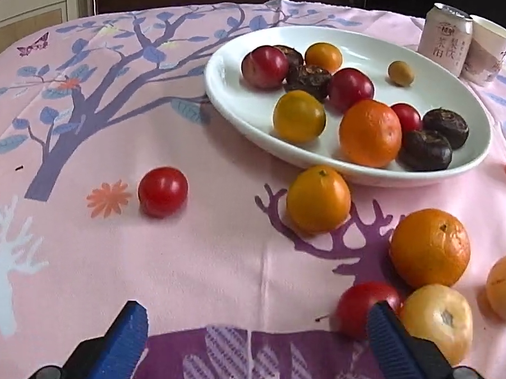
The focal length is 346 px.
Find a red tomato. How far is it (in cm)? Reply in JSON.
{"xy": [360, 306], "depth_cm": 15.2}
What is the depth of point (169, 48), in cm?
37.8
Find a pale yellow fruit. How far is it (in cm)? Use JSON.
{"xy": [441, 317], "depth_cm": 13.9}
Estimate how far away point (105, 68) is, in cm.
33.9
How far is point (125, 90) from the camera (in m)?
0.307
